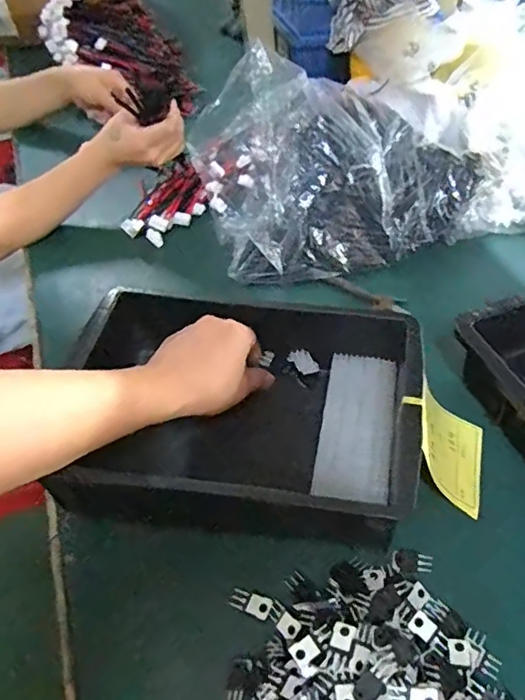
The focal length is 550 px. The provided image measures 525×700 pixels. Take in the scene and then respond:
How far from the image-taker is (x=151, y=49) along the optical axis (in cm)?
103.8

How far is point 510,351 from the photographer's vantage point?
54.2 centimetres

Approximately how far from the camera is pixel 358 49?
883mm

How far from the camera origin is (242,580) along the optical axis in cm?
42.1

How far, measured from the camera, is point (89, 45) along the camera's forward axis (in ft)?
3.249

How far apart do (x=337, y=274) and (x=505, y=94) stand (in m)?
0.490

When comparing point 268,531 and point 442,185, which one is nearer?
point 268,531

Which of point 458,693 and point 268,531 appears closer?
point 458,693

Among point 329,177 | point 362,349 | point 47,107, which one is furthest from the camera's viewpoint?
point 47,107

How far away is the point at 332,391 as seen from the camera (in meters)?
0.501

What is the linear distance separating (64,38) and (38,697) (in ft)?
3.230

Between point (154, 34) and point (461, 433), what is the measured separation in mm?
945

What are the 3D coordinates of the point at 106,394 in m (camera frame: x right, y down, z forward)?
(-0.107, 0.033, 0.396)

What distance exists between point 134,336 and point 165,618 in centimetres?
23.9

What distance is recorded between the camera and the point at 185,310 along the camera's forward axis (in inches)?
20.18

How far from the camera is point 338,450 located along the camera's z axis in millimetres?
456

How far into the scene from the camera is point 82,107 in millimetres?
925

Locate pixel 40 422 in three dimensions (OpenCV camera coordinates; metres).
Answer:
(-0.140, 0.048, 0.364)

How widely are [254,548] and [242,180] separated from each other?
0.503 meters

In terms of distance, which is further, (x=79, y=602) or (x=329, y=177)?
(x=329, y=177)

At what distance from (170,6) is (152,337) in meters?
1.363

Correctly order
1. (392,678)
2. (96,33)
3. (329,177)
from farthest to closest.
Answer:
(96,33) > (329,177) > (392,678)

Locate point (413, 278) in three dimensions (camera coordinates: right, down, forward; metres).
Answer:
(0.183, -0.084, 0.648)
